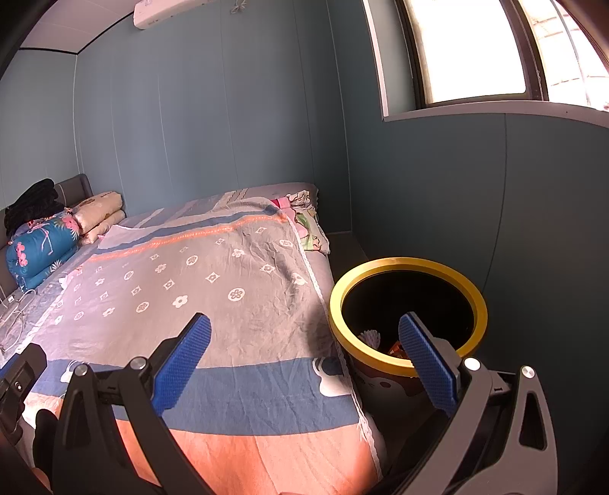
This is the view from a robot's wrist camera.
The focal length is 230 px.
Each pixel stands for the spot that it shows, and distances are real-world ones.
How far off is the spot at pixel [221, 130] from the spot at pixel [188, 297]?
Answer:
That's roughly 58.7 inches.
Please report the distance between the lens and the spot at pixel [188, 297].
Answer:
Approximately 21.7 inches.
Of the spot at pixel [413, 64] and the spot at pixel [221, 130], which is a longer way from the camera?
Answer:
Probably the spot at pixel [221, 130].
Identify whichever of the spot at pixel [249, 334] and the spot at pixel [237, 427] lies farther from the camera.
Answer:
the spot at pixel [249, 334]
